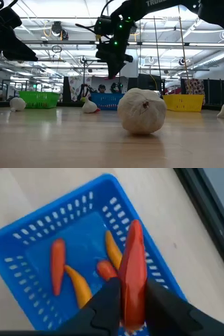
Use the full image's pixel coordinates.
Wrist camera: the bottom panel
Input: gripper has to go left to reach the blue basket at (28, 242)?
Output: Yes.
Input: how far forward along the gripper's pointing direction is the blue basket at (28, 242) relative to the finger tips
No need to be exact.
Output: 9 centimetres.
